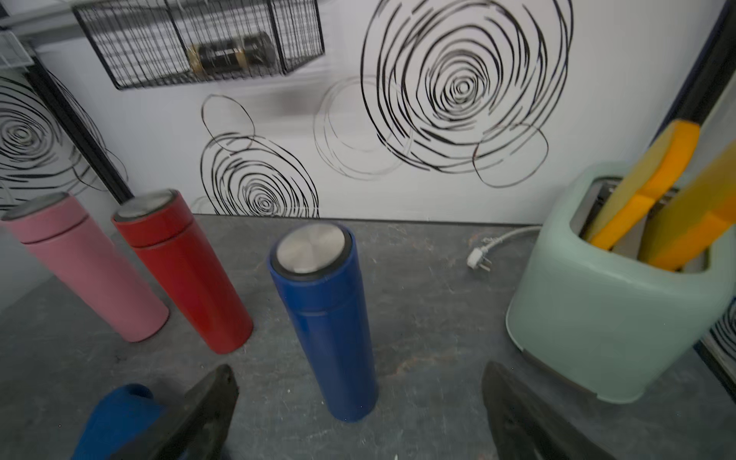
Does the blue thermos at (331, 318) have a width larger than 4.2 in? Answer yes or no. no
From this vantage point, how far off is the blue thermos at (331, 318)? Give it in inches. 7.2 in
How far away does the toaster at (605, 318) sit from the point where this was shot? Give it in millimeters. 226 mm
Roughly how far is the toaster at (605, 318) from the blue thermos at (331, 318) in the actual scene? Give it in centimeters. 24.0 cm
